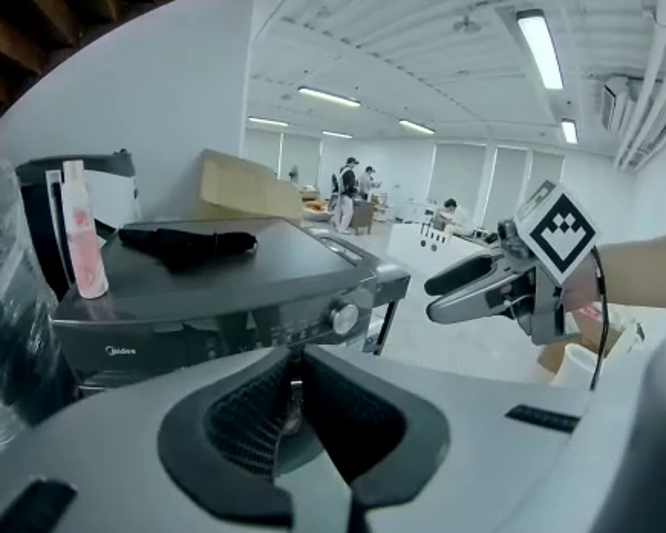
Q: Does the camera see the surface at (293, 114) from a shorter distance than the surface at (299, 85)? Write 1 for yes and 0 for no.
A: 0
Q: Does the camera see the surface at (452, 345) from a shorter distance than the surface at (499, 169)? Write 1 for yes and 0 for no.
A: 1
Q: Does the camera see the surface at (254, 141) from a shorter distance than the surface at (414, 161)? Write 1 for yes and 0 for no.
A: 1
